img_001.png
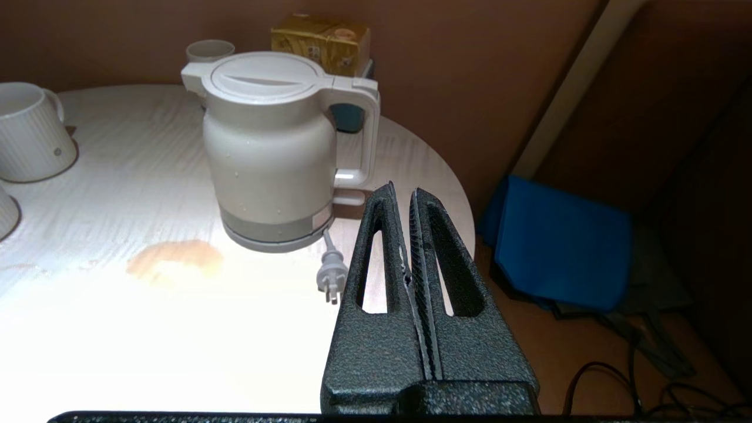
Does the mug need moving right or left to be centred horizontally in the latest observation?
right
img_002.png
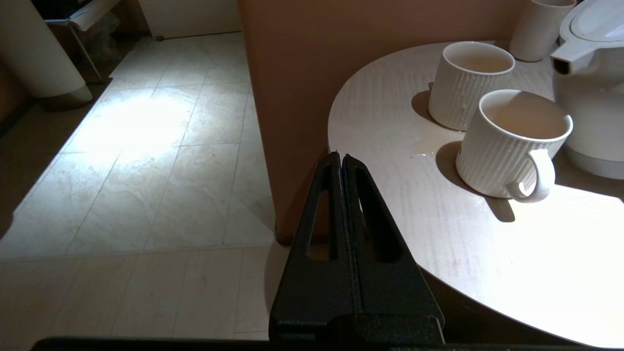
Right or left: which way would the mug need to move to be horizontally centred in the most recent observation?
left
